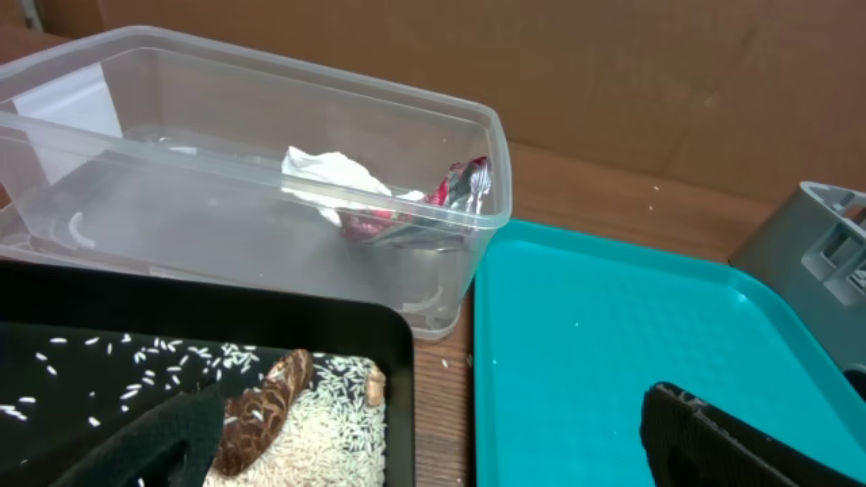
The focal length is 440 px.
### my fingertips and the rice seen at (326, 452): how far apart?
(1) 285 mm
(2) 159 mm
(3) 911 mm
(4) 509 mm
(2) 159 mm

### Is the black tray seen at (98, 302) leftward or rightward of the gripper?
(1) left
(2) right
(1) left

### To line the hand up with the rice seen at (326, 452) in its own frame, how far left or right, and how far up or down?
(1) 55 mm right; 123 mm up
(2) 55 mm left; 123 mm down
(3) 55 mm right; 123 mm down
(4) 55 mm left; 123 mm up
(2) 55 mm left; 123 mm down

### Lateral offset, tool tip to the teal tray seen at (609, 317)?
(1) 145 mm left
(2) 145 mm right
(2) 145 mm right

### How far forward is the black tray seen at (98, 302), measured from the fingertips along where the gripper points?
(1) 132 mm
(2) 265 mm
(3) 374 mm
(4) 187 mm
(1) 132 mm

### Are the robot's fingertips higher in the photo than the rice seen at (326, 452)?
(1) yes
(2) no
(1) yes

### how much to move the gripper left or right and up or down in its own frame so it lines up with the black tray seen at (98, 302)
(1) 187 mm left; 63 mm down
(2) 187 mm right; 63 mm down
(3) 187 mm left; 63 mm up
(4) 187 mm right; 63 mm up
(1) 187 mm left; 63 mm down

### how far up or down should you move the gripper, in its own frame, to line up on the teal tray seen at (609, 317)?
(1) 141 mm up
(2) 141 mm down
(2) 141 mm down

